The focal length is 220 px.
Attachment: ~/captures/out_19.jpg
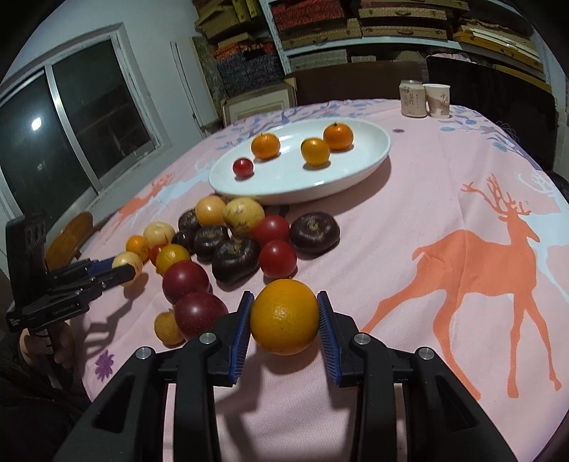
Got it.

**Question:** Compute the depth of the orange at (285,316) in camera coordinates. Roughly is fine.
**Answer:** 10 cm

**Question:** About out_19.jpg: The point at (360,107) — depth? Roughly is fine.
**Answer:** 50 cm

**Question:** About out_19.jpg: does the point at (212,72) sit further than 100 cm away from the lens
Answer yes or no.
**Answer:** yes

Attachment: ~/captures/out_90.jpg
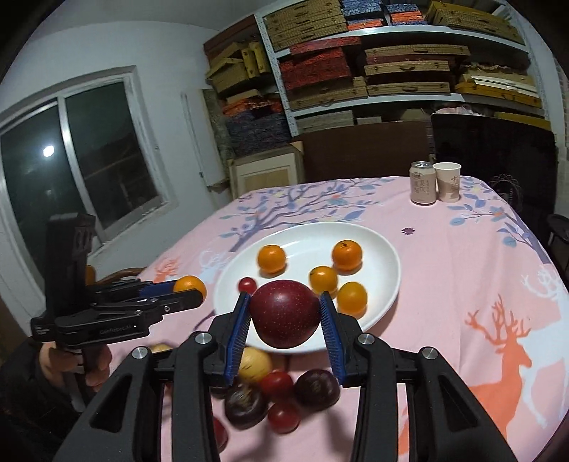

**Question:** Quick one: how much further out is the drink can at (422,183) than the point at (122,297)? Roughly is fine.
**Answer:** 22 cm

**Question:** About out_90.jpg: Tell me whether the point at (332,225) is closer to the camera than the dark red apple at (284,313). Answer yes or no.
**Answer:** no

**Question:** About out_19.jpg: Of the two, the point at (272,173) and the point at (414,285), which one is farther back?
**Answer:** the point at (272,173)

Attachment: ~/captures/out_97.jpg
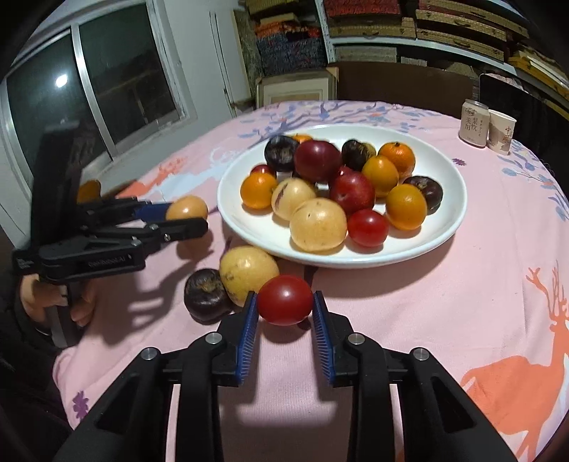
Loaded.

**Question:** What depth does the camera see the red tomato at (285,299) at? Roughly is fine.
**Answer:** 11 cm

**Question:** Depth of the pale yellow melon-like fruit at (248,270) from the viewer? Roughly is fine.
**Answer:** 13 cm

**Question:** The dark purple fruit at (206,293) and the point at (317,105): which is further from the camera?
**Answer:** the point at (317,105)

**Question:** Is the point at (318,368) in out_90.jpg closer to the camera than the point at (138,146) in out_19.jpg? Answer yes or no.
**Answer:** yes

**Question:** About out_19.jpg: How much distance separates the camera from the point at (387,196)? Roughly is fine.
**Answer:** 21 cm

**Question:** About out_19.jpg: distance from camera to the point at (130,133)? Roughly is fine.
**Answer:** 107 cm

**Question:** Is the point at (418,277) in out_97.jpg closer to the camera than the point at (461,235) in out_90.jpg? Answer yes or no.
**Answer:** yes

